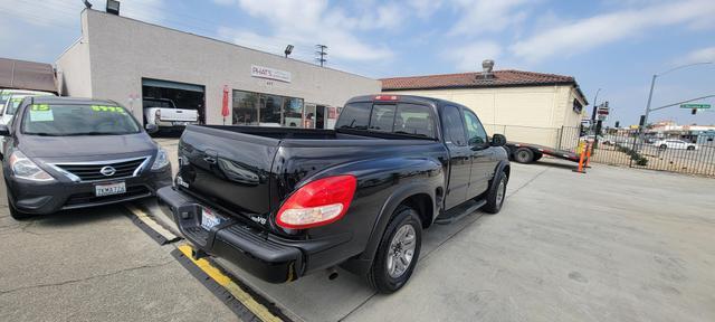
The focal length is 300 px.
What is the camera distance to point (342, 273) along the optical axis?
9.68 feet

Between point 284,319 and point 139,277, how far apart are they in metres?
1.41

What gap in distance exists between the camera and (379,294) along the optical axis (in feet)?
8.58

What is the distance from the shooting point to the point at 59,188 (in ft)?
10.9

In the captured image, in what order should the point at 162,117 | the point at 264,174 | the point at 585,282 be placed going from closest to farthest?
the point at 264,174, the point at 585,282, the point at 162,117

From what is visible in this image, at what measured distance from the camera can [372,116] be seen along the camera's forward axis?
396 centimetres

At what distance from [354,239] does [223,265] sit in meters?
1.58

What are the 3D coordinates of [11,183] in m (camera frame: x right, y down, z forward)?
(-3.81, 0.25, 3.34)

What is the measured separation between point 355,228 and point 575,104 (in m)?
27.6

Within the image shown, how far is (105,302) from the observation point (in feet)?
7.48

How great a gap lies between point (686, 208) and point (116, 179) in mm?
10671

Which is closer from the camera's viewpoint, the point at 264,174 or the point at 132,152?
the point at 264,174

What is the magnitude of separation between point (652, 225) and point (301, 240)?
21.0 ft

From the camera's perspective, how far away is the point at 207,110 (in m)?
14.2

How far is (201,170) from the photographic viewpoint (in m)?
2.47

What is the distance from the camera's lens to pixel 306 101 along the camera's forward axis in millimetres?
18562

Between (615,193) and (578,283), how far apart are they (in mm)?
6573

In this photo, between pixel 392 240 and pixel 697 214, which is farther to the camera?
pixel 697 214

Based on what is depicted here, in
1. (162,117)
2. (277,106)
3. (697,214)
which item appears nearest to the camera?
(697,214)

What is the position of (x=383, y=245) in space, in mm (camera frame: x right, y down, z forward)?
(208, 668, 2400)

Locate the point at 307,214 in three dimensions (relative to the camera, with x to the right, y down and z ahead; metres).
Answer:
(-0.30, 0.32, 1.85)

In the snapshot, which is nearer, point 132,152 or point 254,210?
point 254,210

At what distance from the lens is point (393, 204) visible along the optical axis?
2.35 m
